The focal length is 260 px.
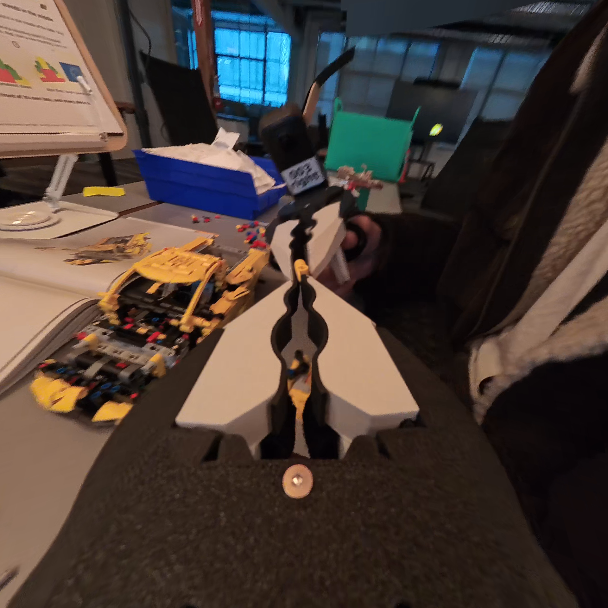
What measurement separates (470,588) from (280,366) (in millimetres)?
57

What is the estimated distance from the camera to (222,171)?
1.711ft

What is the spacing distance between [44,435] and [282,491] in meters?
0.226

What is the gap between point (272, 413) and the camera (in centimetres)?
7.0

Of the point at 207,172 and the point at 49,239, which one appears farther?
the point at 207,172

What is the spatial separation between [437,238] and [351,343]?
0.340 metres

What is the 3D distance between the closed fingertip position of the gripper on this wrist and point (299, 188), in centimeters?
17.3

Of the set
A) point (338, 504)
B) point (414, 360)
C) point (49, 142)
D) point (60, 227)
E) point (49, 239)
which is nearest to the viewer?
point (338, 504)

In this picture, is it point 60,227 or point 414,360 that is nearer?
point 414,360

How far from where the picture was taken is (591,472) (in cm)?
14.1

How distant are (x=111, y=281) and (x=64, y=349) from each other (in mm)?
81

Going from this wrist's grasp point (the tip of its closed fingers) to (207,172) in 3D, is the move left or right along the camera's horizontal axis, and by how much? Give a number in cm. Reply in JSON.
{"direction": "left", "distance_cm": 20.2}

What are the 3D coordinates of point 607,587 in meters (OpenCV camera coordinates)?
(0.149, 0.139, 0.125)

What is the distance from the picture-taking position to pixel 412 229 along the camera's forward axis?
0.354m

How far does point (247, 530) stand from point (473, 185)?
1364 millimetres

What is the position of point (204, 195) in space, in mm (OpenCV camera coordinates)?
(-222, -242, 570)

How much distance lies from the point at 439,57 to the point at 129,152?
234.31 inches

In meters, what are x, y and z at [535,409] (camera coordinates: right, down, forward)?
(0.151, 0.069, 0.167)

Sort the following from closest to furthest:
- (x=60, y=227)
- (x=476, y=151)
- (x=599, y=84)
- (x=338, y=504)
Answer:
(x=338, y=504), (x=599, y=84), (x=60, y=227), (x=476, y=151)

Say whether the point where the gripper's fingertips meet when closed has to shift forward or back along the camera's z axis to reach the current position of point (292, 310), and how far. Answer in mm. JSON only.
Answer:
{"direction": "back", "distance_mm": 28}

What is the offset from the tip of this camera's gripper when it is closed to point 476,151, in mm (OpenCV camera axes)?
(761, -657, 974)

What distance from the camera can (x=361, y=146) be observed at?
1.273 meters

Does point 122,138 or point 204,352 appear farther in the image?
point 122,138

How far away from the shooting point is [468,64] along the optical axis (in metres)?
4.879

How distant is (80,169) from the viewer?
3.029 m

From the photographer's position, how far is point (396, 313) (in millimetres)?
334

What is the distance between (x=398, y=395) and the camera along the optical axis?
71 mm
